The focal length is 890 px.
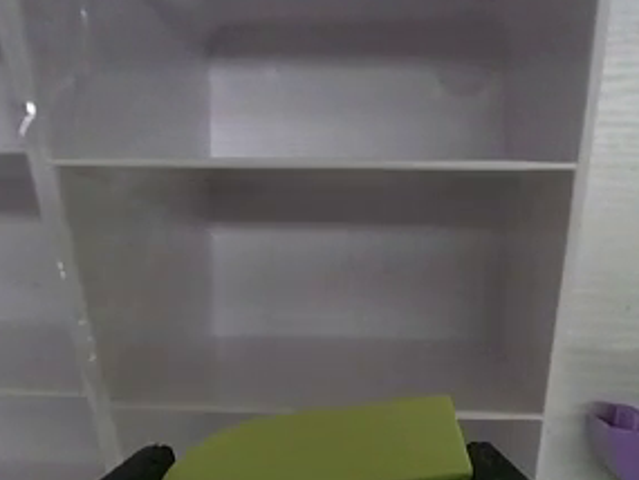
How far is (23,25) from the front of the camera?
0.153m

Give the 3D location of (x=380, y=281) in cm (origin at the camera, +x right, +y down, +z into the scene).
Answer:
(1.8, 1.3, 26.8)

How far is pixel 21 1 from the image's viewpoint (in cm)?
15.2

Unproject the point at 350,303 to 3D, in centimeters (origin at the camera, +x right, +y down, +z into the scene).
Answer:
(1.0, 2.0, 26.9)

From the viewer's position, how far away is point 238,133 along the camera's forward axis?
269 mm

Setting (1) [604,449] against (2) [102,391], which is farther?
(1) [604,449]

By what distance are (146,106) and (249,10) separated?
2.05 inches

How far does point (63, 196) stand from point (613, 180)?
0.533ft

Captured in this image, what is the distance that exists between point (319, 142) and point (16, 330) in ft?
0.370

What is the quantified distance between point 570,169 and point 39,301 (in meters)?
0.189

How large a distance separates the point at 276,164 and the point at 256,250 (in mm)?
106

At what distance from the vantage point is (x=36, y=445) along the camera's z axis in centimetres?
28.6

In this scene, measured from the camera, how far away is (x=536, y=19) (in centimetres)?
17.1

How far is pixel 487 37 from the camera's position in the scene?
255 mm

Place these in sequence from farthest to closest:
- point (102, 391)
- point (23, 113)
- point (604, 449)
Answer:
point (604, 449) > point (102, 391) > point (23, 113)

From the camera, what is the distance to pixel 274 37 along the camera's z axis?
263 millimetres

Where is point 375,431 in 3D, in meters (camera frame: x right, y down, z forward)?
(0.009, 0.029, 0.132)

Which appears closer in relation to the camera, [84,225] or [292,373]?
[84,225]

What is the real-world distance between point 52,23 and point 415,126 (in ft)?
0.410

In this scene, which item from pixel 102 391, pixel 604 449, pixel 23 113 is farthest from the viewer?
pixel 604 449

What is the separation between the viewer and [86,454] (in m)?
0.285

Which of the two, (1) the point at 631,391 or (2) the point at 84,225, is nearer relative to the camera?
(2) the point at 84,225

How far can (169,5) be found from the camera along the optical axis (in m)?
0.224
